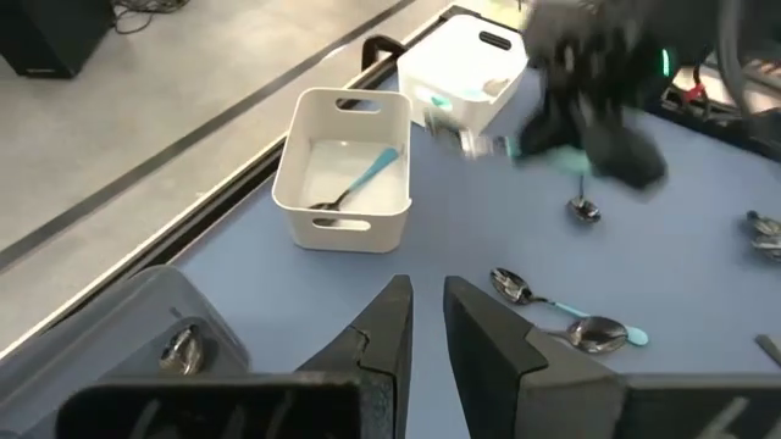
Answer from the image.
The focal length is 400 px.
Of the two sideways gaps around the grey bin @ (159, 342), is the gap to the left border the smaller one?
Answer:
Yes.
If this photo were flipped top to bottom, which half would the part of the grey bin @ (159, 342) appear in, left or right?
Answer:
Left.
